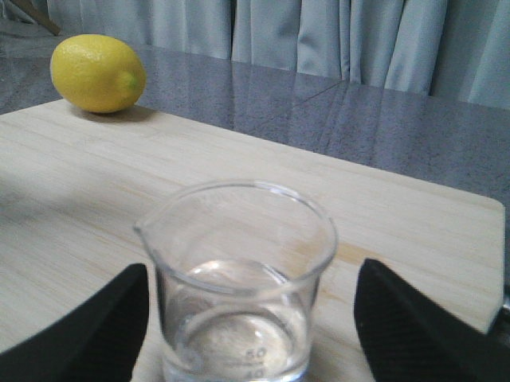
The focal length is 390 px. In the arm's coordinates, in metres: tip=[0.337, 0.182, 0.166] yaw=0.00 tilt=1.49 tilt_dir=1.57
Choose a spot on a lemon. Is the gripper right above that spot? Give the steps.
Lemon: pixel (98, 73)
Going straight down, the gripper lands at: (258, 323)
Error right in the image: about -0.121 m
Error up in the image: about 0.217 m
Image right, in the arm's axes = (cos(yaw), sin(yaw)) = (cos(0.00), sin(0.00)) = (1.000, 0.000)
Image up, in the arm's axes = (-sin(yaw), cos(yaw)) = (0.000, 1.000)
Move = error right * image right + error up * image up = -0.121 * (1.000, 0.000) + 0.217 * (0.000, 1.000) = (-0.121, 0.217) m
Goal = tip + move = (0.337, 0.182) + (-0.121, 0.217) = (0.216, 0.399) m
Length of the move = sqrt((-0.121)^2 + 0.217^2) = 0.248 m
Lined up (within 0.02 m)? 0.248 >= 0.02, so no
